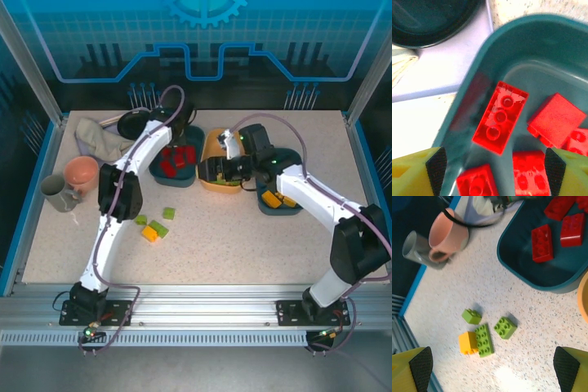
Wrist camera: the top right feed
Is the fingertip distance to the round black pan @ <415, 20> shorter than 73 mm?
no
